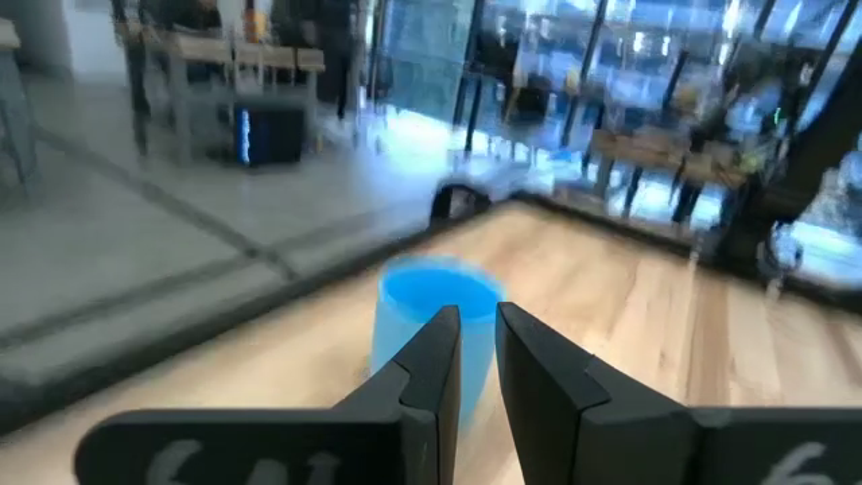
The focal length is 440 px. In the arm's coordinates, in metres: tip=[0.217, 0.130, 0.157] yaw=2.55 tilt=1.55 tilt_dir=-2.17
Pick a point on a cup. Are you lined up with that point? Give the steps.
Cup: pixel (426, 283)
Where the gripper would land if lowered straight down: below the image
Gap right in the image ≈ -0.002 m
Gap up in the image ≈ 0.200 m
Image right, in the arm's axes = (cos(yaw), sin(yaw)) = (cos(2.55), sin(2.55)) = (-0.830, 0.558)
Image up, in the arm's axes = (-sin(yaw), cos(yaw)) = (-0.558, -0.830)
Move = gap right * image right + gap up * image up = -0.002 * (-0.830, 0.558) + 0.200 * (-0.558, -0.830) = (-0.110, -0.167) m
Target = tip + move = (0.217, 0.130) + (-0.110, -0.167) = (0.107, -0.037) m
Distance to move = sqrt((-0.110)^2 + (-0.167)^2) = 0.200 m
Lined up (within 0.02 m)? 0.200 >= 0.02, so no
